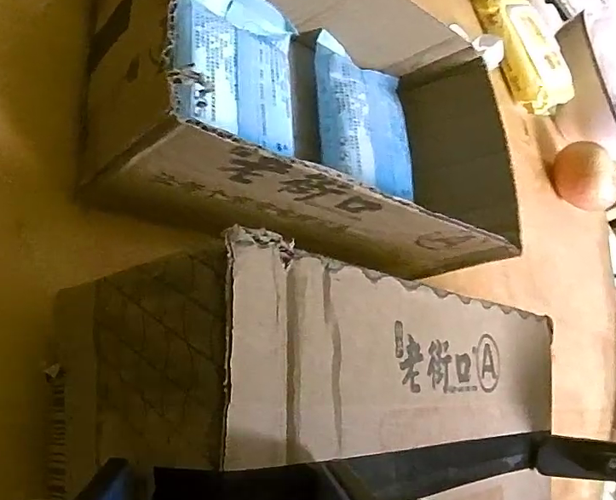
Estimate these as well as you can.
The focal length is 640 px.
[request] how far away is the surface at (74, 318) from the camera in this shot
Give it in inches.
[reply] About 6.9 inches from the camera.
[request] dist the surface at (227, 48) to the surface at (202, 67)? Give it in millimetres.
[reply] ~24 millimetres
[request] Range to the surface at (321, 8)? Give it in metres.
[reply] Close to 0.325 metres.
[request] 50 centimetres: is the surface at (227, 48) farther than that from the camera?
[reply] No
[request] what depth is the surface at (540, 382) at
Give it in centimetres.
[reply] Somewhere near 28.0 centimetres.
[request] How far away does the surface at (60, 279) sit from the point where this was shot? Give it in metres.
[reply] Maybe 0.219 metres.
